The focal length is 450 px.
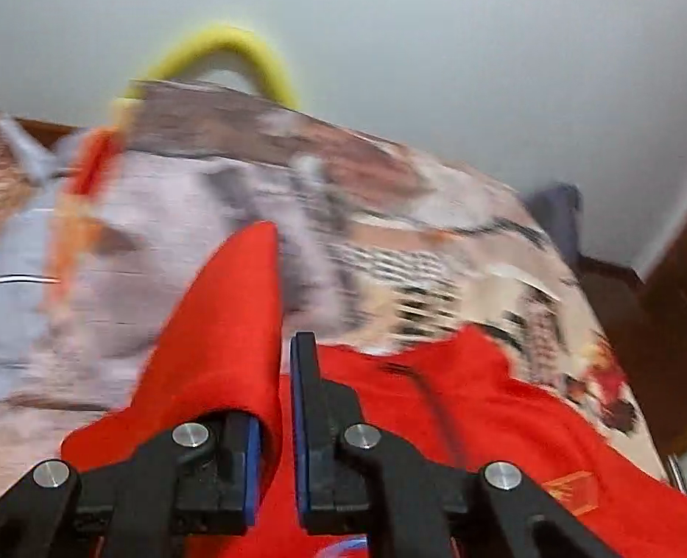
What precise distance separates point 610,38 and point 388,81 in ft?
2.633

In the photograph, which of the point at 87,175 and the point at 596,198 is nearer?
the point at 87,175

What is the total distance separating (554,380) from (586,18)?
1.209 meters

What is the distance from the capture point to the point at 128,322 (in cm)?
34.7

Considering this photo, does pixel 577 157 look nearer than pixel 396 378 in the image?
No

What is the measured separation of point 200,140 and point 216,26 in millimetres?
806

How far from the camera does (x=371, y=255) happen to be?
0.531 meters

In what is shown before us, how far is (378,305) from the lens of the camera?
0.490m

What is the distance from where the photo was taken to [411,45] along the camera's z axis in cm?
113.3

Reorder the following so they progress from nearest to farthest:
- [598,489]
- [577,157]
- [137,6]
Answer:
[598,489] < [137,6] < [577,157]

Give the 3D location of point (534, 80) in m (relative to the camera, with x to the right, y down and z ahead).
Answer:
(0.618, -0.596, 1.242)

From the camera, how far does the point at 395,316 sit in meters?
0.485

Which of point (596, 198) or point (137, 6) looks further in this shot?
point (596, 198)

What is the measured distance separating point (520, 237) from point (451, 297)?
0.599ft

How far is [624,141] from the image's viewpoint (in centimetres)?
144.1

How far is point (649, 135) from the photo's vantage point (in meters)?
1.435

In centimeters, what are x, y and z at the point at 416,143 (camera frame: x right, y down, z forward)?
(23.2, -41.1, 135.5)

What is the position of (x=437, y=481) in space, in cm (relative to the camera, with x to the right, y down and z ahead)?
(1.7, 3.6, 7.4)

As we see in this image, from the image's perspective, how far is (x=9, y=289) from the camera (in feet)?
1.011

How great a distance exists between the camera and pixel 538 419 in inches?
15.17

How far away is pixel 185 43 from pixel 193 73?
8.7cm

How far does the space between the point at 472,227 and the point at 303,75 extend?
78.1 cm

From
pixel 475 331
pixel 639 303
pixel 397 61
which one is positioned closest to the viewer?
pixel 475 331
